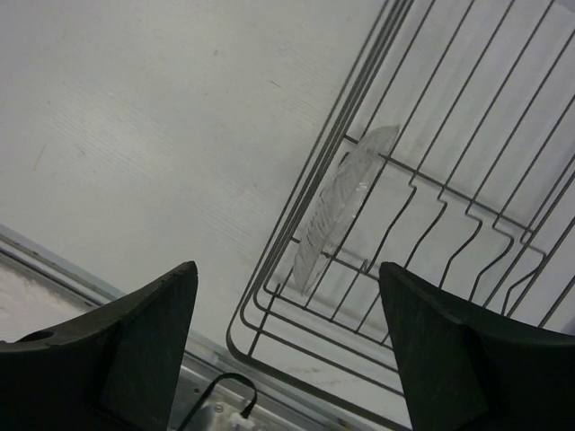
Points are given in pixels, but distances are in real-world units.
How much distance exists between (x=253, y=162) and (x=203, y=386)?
0.252m

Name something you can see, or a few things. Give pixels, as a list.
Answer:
- clear ribbed plate (346, 202)

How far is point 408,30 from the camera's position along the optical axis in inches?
12.49

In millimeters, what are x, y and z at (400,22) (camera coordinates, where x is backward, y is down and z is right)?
(-316, -176, 98)

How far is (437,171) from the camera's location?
0.342 meters

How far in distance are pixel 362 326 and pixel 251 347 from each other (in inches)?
4.93

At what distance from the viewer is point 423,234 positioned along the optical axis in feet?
1.166

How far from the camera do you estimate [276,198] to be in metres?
0.355

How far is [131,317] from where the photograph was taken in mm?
88

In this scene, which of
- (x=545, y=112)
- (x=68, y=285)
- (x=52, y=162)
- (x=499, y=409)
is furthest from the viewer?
(x=68, y=285)

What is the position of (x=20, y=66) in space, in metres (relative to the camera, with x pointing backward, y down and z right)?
(-0.334, -0.145, -0.260)

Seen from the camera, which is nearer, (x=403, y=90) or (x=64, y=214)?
(x=403, y=90)

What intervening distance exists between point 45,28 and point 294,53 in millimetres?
233

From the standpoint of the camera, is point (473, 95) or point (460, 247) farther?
point (460, 247)

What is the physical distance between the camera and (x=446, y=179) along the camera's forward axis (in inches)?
13.49

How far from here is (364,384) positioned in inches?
15.59

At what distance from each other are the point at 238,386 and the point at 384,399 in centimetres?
16.7

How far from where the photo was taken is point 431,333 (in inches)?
3.78
